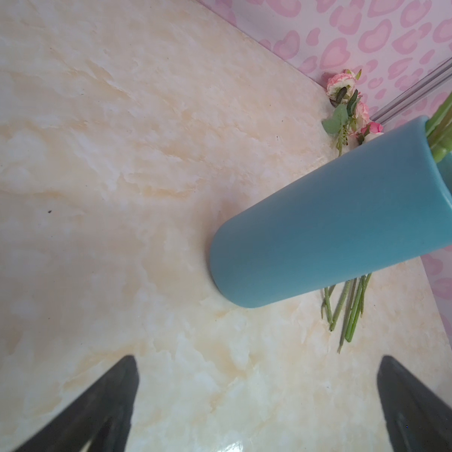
What move in the plane at right angles to the fingers makes the tool tip face the blue vase at (x=384, y=206) head-on? Roughly is fine.
Answer:
Right 74 mm and up 33 mm
The blue vase at (x=384, y=206): how far in front of the fingers, along the direction the hand points? Roughly is fine.
Answer:
70 mm
